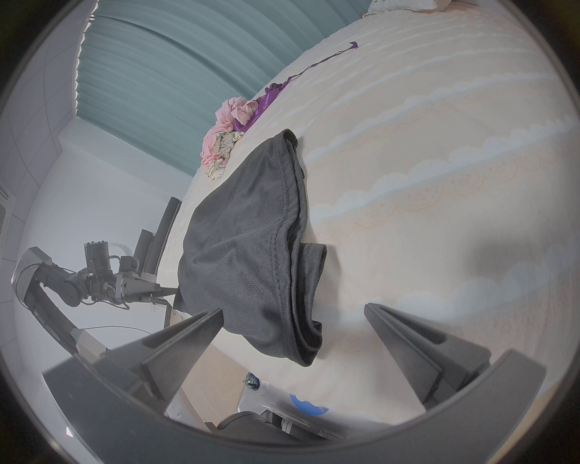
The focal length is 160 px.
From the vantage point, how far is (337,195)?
11.7cm

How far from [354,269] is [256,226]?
9.4 cm

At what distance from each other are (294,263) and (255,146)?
30.0cm

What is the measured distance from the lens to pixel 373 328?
0.210 feet

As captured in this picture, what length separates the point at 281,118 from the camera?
0.27 m

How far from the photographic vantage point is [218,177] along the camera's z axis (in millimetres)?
427

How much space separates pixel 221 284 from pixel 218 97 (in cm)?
185.8

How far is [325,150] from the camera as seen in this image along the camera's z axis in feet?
0.48

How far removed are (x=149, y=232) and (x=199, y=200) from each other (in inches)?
79.55

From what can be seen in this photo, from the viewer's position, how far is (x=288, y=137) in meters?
0.17

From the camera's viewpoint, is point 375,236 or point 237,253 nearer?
point 375,236

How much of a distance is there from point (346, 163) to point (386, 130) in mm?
46

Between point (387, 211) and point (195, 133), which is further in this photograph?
point (195, 133)

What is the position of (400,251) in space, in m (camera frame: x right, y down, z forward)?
(0.059, 0.010, 0.073)

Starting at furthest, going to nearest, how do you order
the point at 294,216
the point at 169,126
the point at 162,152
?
the point at 162,152
the point at 169,126
the point at 294,216

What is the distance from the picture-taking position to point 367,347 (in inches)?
2.57

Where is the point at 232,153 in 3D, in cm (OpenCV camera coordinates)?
(-18.3, -25.0, 45.0)

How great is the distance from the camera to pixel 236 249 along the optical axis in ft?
0.45

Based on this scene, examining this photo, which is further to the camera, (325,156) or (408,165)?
(325,156)

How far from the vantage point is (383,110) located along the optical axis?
0.11 meters

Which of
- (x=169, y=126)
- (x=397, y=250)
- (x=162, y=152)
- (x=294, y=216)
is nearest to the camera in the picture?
(x=397, y=250)

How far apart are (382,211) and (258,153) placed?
17.0cm

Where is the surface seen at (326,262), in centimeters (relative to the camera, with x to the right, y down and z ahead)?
(2.4, 2.0, 10.1)
